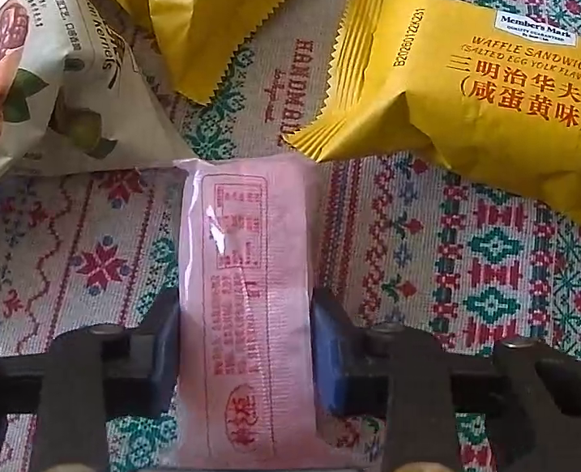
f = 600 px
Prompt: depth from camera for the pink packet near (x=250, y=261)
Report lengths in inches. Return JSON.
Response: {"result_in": 5.4}

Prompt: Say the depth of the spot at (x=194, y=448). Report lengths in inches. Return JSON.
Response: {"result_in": 4.8}

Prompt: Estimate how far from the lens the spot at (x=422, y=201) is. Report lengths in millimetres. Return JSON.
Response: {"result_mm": 182}

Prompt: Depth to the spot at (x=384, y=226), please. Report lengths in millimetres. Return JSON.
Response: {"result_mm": 180}

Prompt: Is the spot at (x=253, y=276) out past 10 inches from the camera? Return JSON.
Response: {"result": false}

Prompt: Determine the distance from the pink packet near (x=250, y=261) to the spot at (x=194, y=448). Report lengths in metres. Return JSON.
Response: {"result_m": 0.044}

